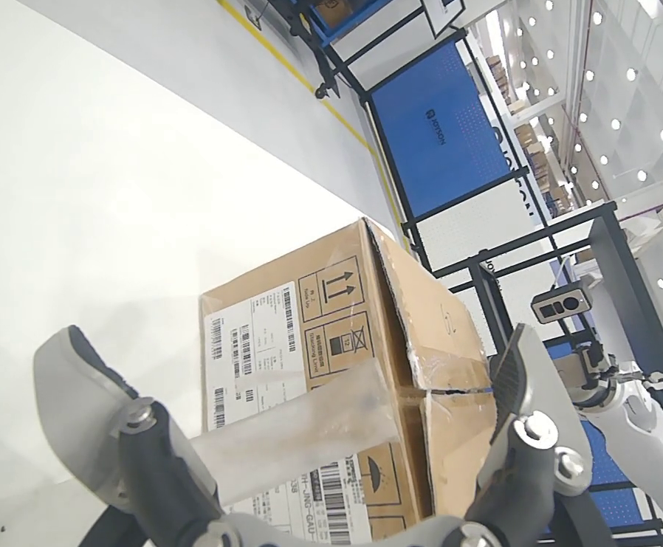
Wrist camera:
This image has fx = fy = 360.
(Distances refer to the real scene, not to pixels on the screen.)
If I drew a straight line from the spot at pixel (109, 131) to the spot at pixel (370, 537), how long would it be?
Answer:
Approximately 0.344 meters.
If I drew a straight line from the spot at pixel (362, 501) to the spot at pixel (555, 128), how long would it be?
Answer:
Approximately 6.571 meters.
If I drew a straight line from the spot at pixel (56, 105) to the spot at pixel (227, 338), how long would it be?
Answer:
Approximately 0.208 meters.
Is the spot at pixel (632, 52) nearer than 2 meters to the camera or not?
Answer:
No.
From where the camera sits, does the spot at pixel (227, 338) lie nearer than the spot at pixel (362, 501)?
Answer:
No.
